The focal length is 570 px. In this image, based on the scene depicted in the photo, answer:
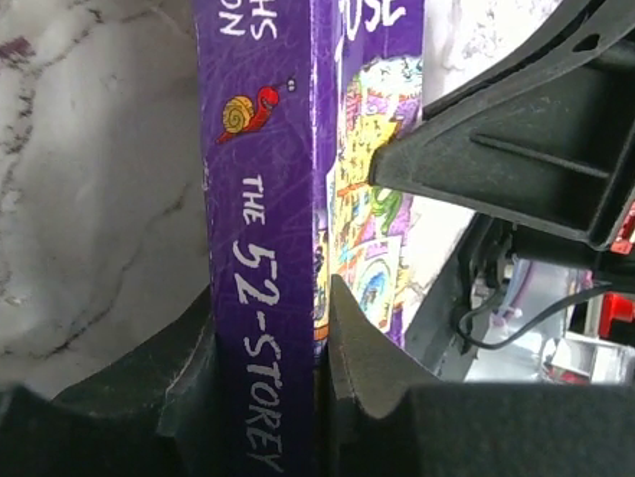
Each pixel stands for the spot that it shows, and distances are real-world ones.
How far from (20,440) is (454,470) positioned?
30mm

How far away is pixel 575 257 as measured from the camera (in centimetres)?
39.8

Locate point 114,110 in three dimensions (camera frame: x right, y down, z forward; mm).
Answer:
(-45, -28, 123)

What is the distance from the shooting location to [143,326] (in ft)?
0.47

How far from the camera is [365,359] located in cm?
8.9

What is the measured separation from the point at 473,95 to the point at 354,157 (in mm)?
49

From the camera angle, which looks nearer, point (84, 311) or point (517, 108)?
point (84, 311)

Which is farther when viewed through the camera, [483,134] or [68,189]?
[483,134]

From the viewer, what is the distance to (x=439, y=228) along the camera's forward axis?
32.5 centimetres

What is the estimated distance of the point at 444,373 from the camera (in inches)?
14.89

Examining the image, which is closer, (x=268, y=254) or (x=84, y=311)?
(x=268, y=254)

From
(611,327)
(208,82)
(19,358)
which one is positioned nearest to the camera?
(208,82)

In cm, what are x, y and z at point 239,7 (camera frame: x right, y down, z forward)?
(-1.1, -3.3, 8.0)

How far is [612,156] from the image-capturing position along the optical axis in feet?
0.63

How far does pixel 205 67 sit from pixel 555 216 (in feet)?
0.52

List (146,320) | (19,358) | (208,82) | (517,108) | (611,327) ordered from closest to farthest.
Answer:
1. (208,82)
2. (19,358)
3. (146,320)
4. (517,108)
5. (611,327)

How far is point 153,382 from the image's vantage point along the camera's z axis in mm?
79

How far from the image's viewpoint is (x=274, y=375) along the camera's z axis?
0.10m

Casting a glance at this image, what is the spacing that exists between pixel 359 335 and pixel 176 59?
0.08 meters

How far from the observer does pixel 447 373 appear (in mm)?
386

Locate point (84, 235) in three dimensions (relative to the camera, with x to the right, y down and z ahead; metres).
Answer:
(-0.051, -0.001, 0.123)

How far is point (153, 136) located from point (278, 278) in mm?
61
